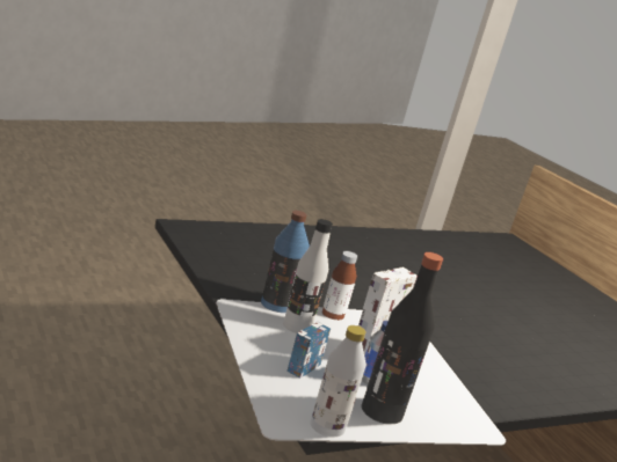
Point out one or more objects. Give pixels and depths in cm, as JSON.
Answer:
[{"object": "bottle", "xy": [309, 281], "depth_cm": 147.7}]

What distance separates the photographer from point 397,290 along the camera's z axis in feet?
4.704

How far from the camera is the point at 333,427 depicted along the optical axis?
1.215 meters

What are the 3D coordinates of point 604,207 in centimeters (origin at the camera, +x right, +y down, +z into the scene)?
(82.4, -6.3, 217.6)

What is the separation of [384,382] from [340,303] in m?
0.346

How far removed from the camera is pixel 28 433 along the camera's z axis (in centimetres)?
199.8

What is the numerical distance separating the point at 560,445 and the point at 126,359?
135.9 cm

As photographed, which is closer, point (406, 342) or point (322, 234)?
point (406, 342)

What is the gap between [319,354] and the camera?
55.01 inches

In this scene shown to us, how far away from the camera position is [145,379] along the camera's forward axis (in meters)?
2.360

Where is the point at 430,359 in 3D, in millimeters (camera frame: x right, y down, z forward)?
(247, 260, 1549)

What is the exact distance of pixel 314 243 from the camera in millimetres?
1468

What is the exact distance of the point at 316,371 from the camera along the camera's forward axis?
4.597ft

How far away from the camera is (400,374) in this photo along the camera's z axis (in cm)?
125.9

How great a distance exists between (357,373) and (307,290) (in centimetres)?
32.7

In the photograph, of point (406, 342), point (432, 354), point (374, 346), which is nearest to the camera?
point (406, 342)

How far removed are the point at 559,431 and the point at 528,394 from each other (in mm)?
863
